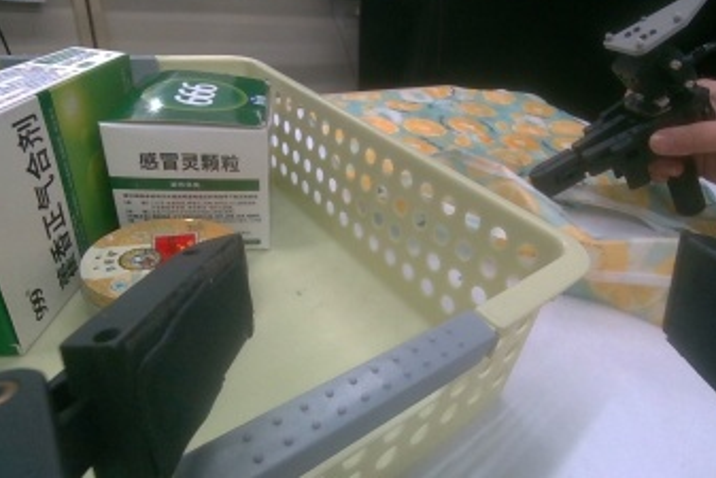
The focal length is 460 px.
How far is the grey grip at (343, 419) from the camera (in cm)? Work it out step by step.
Real size ≈ 1.4 cm
Endpoints: (325, 384), (354, 441)
Size in pixels = √((354 − 325)² + (441 − 384)²) = 64 px
Distance = focal length × real size / size in pixels = 460 × 1.4 / 64 = 10.1 cm
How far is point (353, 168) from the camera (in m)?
0.267
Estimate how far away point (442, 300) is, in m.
0.226
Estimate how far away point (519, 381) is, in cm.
21.8
